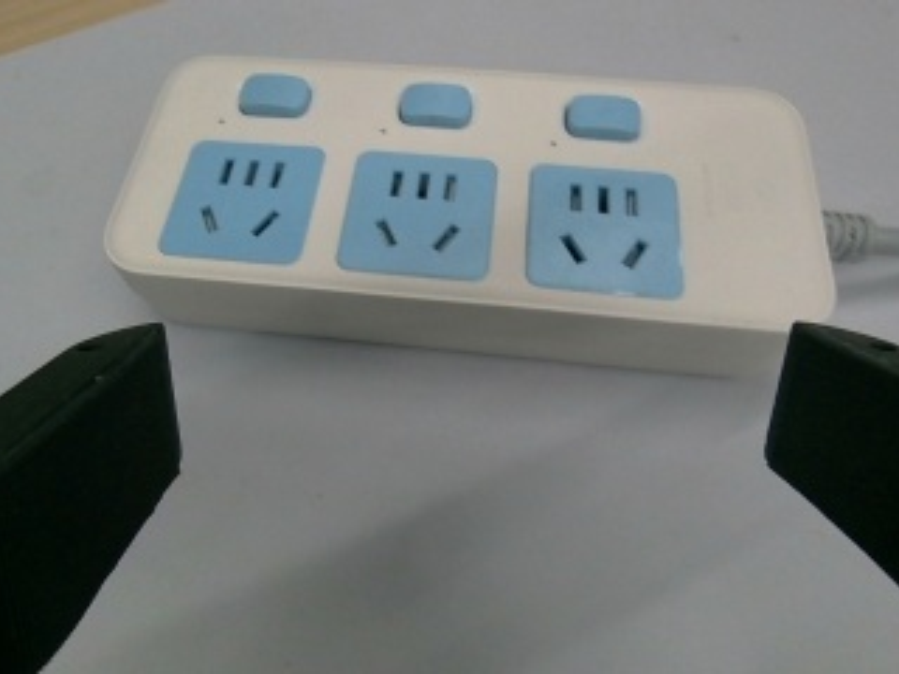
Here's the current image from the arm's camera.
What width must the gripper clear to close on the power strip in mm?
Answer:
approx. 73 millimetres
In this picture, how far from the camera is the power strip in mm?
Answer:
approx. 139 millimetres
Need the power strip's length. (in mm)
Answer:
approx. 162 millimetres
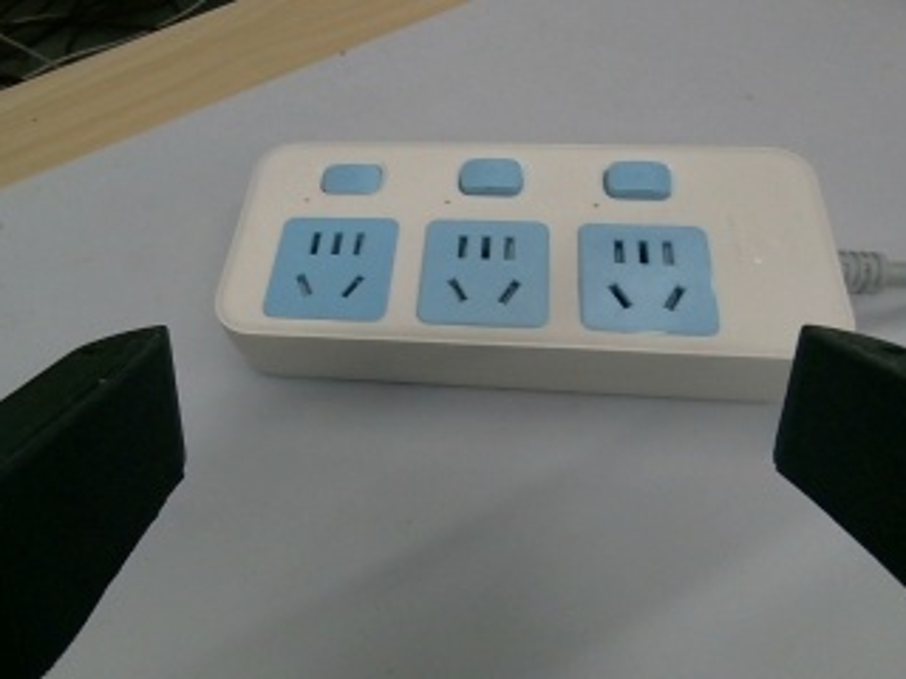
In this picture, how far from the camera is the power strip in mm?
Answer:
approx. 162 millimetres
